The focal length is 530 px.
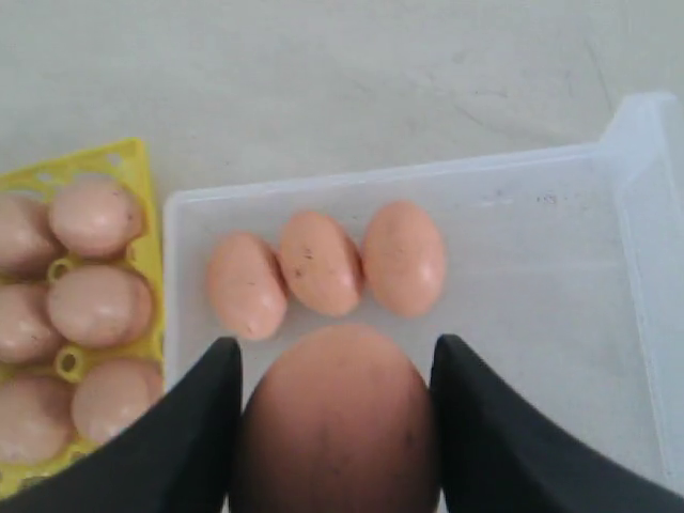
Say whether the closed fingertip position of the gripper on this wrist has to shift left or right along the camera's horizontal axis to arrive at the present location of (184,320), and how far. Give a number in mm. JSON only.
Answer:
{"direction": "left", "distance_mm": 79}

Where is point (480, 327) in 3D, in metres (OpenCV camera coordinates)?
(0.076, 0.051, 0.287)

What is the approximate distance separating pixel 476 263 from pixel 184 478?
9.33 inches

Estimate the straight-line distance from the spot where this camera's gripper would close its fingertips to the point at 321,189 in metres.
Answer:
0.15

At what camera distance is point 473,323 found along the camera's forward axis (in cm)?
28.8

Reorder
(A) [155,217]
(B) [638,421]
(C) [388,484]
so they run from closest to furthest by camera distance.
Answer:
(C) [388,484] < (B) [638,421] < (A) [155,217]

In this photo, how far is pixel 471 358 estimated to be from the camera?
0.10 m

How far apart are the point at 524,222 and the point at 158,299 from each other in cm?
20.6

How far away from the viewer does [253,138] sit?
336 mm

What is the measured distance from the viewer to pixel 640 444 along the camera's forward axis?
0.26 metres

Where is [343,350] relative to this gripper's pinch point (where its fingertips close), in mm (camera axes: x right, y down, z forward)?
(1, -11, -23)

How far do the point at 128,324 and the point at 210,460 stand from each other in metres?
0.20

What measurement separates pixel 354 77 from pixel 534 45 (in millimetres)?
106

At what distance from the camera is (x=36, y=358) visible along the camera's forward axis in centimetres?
27.7

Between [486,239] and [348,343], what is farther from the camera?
[486,239]

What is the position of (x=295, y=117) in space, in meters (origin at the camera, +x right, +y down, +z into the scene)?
(-0.028, -0.074, 0.332)

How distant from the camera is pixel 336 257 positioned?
263 mm

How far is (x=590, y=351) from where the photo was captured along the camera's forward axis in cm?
27.4

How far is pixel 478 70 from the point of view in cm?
31.2

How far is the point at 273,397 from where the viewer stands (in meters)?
0.09

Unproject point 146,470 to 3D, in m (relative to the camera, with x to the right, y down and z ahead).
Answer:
(-0.025, 0.031, 0.070)

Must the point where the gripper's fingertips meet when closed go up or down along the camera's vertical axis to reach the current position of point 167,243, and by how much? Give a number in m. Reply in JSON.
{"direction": "up", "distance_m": 0.027}

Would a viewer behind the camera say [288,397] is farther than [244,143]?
No

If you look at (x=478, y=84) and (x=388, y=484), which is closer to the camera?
(x=388, y=484)

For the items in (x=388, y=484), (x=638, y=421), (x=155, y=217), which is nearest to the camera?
(x=388, y=484)

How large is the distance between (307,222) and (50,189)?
15.6 cm

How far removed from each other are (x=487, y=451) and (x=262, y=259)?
0.681 feet
